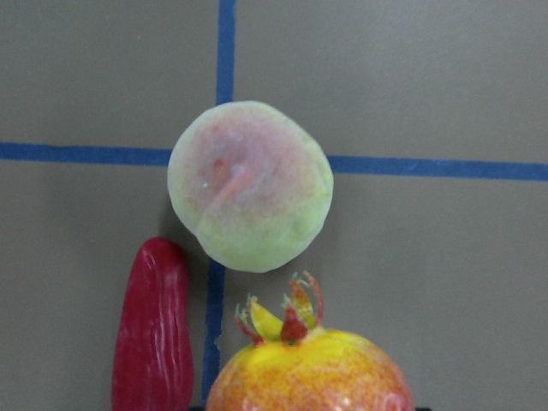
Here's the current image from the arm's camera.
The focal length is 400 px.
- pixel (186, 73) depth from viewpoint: 9.1 inches
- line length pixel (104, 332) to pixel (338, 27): 8.8 inches
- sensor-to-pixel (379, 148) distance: 9.0 inches
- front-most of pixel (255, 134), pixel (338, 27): pixel (255, 134)
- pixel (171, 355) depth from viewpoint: 7.8 inches
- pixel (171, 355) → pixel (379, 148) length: 6.2 inches
